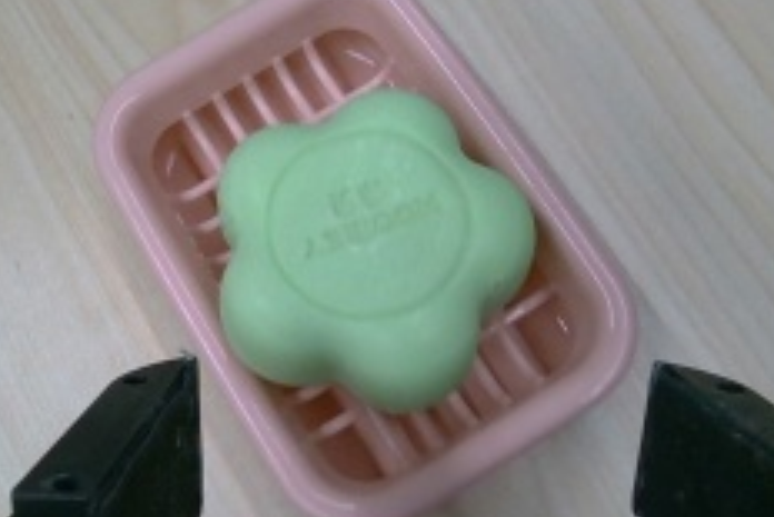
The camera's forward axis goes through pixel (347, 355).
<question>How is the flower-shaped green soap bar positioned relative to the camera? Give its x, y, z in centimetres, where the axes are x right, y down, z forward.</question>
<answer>[0.5, -1.9, 13.3]</answer>
